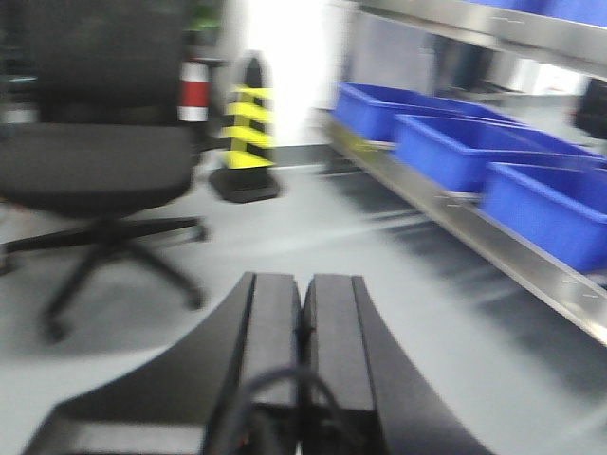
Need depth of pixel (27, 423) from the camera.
1.06 m
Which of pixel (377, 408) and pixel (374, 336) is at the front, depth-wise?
pixel (377, 408)
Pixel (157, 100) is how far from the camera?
1.59 m
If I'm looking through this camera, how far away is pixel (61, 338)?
1.28 m
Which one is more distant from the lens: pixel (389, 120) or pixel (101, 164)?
pixel (389, 120)
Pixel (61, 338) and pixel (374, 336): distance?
1.39 m
